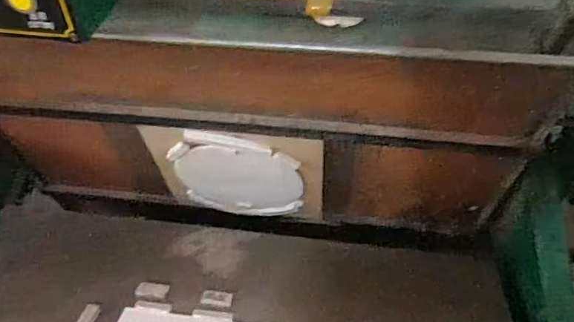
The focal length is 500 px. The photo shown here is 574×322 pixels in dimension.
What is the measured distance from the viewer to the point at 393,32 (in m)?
0.637

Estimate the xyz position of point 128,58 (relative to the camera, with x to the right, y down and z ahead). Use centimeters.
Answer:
(-25.0, -16.2, 76.0)

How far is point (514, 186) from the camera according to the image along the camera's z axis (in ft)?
2.781

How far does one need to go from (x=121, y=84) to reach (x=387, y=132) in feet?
1.421

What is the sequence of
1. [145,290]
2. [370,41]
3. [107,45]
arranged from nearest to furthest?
[370,41] → [107,45] → [145,290]

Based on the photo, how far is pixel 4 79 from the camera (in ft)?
2.560

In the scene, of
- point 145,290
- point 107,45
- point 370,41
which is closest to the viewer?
point 370,41

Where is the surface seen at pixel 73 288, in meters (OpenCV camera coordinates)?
(-0.348, 0.207, 0.814)

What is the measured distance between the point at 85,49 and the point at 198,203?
40.7 centimetres

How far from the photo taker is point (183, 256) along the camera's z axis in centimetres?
89.7

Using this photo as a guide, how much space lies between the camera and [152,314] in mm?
776

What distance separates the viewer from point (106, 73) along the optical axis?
770 mm

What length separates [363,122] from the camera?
784 millimetres

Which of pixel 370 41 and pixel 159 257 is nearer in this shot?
pixel 370 41

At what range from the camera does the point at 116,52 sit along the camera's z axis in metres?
0.754

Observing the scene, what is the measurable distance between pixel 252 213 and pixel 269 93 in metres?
0.315

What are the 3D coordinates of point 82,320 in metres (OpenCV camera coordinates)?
(-0.309, 0.240, 0.756)

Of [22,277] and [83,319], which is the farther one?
[22,277]

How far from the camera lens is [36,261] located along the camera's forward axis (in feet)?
2.900

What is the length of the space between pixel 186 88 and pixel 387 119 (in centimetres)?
32.4

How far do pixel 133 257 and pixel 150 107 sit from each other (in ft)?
0.914

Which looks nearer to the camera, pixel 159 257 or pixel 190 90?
pixel 190 90

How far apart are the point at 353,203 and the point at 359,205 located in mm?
11
